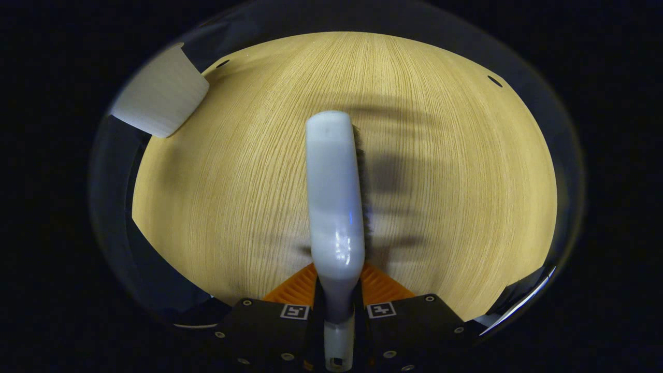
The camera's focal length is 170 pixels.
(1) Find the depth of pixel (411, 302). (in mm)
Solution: 61mm
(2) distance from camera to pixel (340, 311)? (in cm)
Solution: 9cm
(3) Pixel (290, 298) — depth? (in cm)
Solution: 8cm
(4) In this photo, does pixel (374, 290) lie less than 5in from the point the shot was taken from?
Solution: yes
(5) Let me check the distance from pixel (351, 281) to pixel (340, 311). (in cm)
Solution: 4cm
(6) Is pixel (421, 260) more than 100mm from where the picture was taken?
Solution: yes
